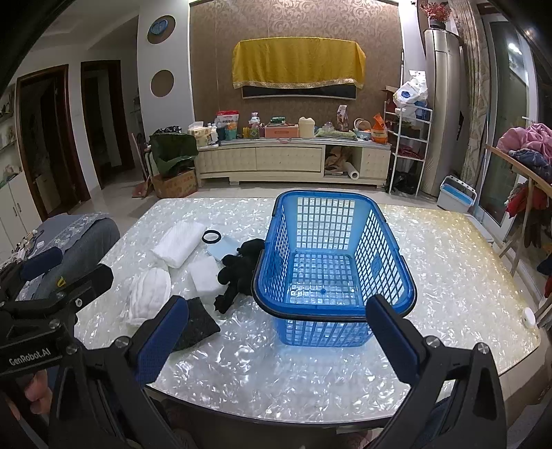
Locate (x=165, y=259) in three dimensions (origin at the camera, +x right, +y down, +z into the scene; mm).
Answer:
(-230, 50, 389)

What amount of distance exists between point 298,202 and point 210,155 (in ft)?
4.985

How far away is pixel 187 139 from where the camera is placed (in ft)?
4.458

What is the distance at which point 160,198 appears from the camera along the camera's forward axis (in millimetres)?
1654

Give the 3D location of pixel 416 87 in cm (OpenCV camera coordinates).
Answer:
(108.9, -114.9, 107.0)

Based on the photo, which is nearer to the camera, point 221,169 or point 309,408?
point 309,408

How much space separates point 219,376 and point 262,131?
5.363ft

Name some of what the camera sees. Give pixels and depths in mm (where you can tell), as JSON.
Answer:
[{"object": "white sponge block", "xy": [205, 275], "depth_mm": 368}, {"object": "white textured towel", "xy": [178, 241], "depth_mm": 424}, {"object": "folded white cloth", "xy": [150, 292], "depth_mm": 323}, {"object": "black hair ring", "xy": [211, 237]}, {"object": "black plush toy", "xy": [238, 273], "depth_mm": 335}, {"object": "empty blue plastic basket", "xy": [331, 263], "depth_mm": 405}]

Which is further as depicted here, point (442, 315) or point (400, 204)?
point (400, 204)

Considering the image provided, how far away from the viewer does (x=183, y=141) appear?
53.91 inches

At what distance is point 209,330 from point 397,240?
448mm

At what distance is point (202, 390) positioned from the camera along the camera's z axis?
21.6cm

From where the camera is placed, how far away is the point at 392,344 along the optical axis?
0.073m

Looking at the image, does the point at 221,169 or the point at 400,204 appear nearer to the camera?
the point at 400,204

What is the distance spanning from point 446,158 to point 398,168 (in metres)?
0.501

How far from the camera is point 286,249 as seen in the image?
1.254ft

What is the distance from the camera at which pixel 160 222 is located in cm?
56.3

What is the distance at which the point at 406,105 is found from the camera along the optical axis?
1177 millimetres
